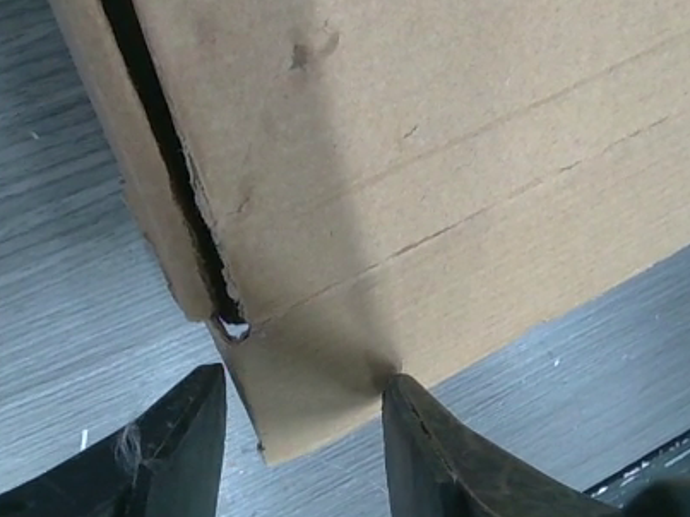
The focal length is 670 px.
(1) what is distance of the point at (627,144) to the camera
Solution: 0.145 meters
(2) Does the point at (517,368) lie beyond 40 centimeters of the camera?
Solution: No
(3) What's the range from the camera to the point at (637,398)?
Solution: 0.357 meters
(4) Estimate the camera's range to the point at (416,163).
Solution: 0.120 meters
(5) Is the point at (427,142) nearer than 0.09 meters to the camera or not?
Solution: No
